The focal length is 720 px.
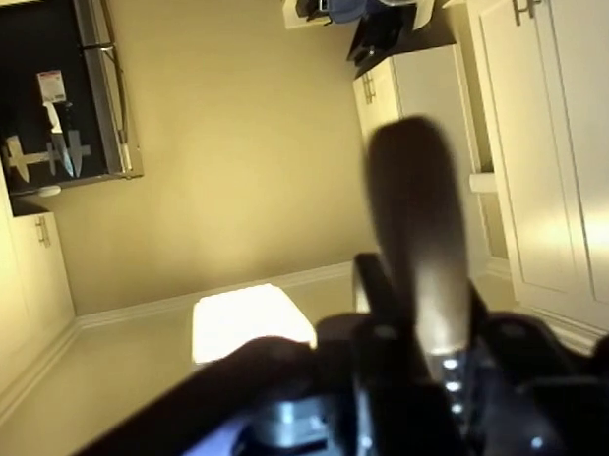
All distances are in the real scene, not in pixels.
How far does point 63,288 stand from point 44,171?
0.768m

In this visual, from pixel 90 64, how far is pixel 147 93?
754 mm

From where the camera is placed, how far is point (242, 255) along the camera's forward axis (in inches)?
156.97

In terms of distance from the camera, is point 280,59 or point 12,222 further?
point 280,59

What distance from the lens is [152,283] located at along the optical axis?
12.610 ft

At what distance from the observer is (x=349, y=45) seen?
419.9cm

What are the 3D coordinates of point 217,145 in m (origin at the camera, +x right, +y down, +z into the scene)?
(-0.477, -0.450, 3.955)

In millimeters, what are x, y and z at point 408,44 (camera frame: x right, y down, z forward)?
(551, -975, 3866)

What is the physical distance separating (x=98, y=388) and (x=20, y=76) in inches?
53.50

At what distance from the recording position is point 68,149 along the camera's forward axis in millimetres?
3074

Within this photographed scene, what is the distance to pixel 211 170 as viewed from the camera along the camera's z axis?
12.938 feet

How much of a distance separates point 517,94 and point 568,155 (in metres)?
0.352

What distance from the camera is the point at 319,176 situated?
4124mm

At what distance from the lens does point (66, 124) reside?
3.070 metres

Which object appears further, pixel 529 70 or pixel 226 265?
pixel 226 265

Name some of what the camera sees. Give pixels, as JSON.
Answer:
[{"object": "beaded chain", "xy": [451, 376]}]

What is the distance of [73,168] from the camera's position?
10.108ft

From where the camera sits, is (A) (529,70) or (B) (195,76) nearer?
(A) (529,70)
